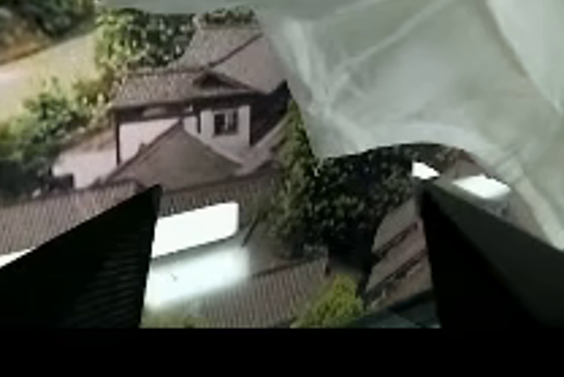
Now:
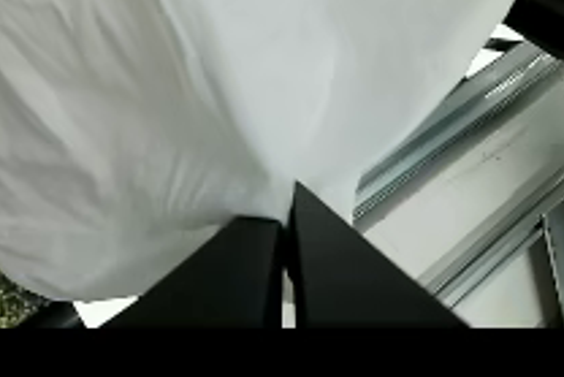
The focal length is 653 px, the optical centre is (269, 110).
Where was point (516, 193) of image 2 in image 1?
out of view
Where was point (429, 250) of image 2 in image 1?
out of view
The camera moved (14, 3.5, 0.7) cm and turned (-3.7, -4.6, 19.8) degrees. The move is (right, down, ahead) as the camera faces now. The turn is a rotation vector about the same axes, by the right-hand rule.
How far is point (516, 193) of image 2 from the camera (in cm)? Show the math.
Match in image 1: out of view, so can't triangulate
Depth ≈ 49.6 cm
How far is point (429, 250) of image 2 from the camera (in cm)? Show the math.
Match in image 1: out of view, so can't triangulate
Depth ≈ 45.2 cm
